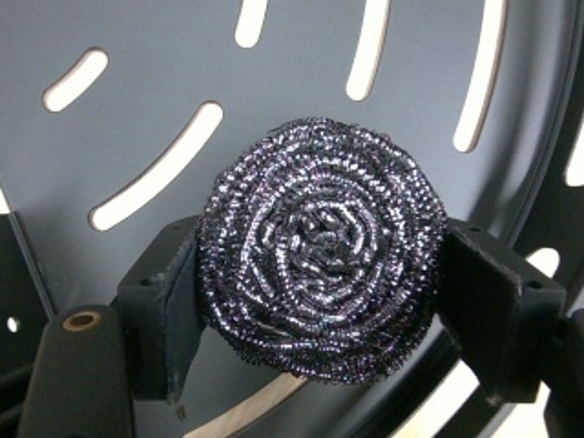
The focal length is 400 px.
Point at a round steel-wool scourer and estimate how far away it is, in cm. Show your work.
Pixel: (323, 221)
Endpoints: (301, 374), (337, 123)
Apparent span = √((337 - 301)² + (374 - 123)²) = 254 px
Physical span ≈ 5.4 cm
Depth = focal length · physical span / apparent span = 400 · 5.4 / 254 = 8.5 cm
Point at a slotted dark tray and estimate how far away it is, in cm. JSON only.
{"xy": [68, 156], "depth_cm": 12.8}
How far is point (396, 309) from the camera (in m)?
0.085
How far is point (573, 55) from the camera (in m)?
0.135
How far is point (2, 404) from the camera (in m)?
0.063
